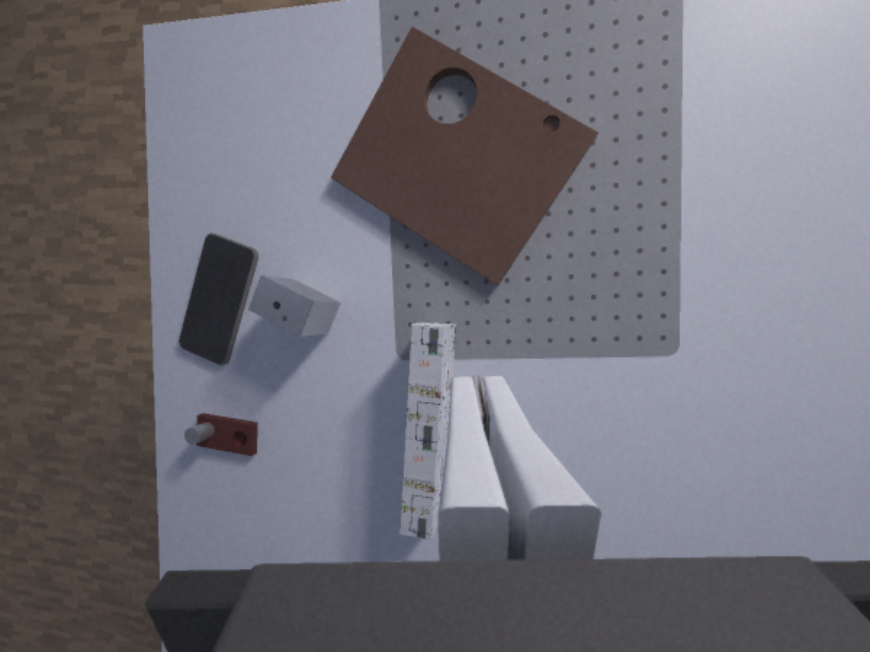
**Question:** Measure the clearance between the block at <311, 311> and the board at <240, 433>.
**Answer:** 13.6 cm

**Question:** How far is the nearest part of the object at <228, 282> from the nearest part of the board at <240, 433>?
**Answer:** 6.4 cm

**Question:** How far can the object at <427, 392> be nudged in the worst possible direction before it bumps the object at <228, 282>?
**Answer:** 20.9 cm

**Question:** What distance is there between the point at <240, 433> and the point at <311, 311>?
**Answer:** 20.2 cm

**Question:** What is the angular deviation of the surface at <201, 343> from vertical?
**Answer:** 90°

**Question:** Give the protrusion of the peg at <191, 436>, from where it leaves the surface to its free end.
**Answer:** 2.4 cm

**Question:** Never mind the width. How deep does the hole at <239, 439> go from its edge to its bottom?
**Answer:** 0.8 cm

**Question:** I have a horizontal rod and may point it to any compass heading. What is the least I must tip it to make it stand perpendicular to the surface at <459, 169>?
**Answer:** 90°

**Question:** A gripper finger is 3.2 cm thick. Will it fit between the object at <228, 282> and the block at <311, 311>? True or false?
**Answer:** True

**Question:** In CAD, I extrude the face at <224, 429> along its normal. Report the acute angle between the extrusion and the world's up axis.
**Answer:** 1°

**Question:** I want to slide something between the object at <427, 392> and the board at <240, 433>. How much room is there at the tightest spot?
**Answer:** 19.9 cm

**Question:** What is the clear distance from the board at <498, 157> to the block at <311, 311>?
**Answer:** 10.7 cm

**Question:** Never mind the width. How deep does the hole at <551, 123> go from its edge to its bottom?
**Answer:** 0.5 cm

